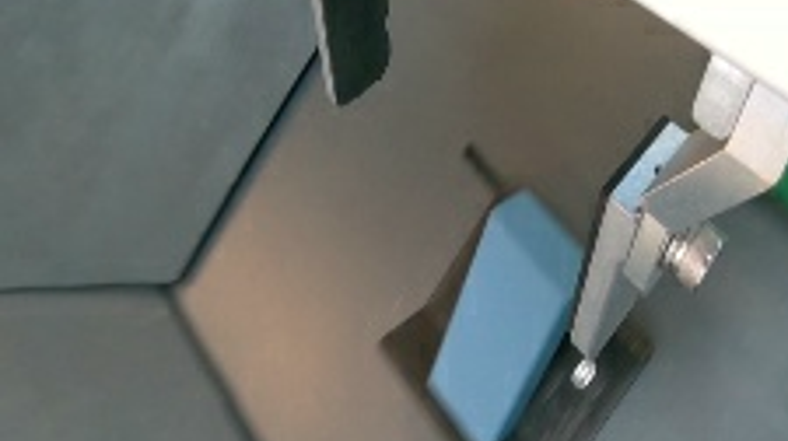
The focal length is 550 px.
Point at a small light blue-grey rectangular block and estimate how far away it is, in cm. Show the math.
Pixel: (516, 302)
Endpoints: (455, 306), (557, 344)
Size in the image = √((557 − 455)² + (344 − 306)²) = 109 px
Real size ≈ 5.7 cm
Depth = focal length × real size ÷ size in the image = 550 × 5.7 ÷ 109 = 28.8 cm
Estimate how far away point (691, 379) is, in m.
0.307
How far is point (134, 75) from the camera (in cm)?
39.3
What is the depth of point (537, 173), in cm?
35.0
